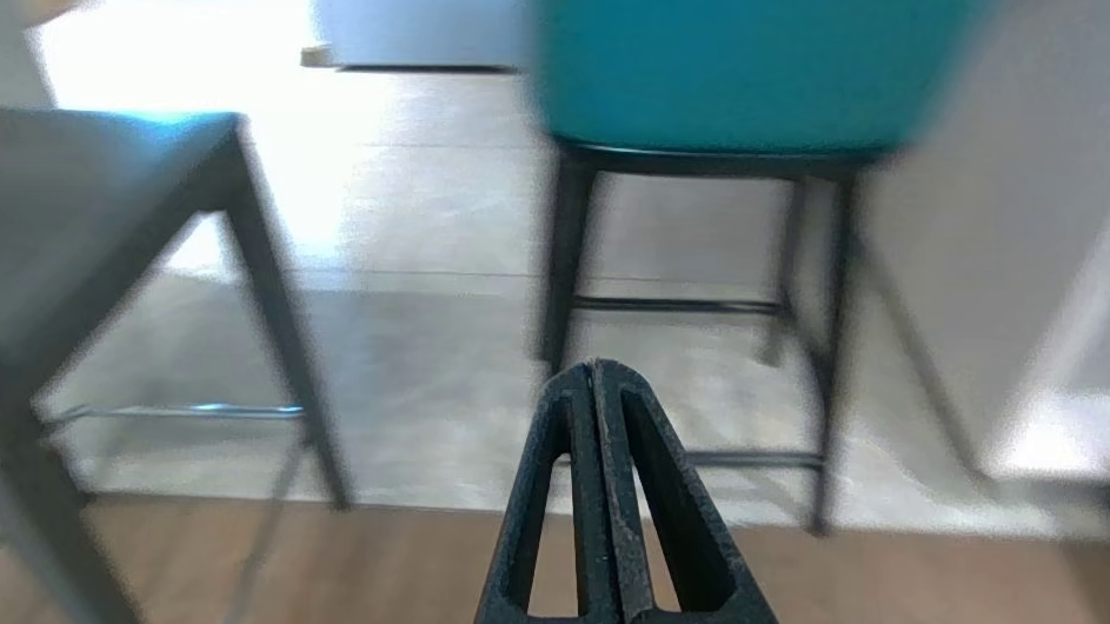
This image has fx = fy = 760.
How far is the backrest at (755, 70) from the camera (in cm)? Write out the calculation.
Actual size ≈ 34.9 cm
Edge pixels: (534, 70), (948, 70)
Size in the image = 948 - 534 = 414 px
Depth = focal length × actual size / size in the image = 760 × 34.9 / 414 = 64.1 cm
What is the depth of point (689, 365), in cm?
126.6
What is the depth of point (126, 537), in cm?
103.1
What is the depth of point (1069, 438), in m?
0.98
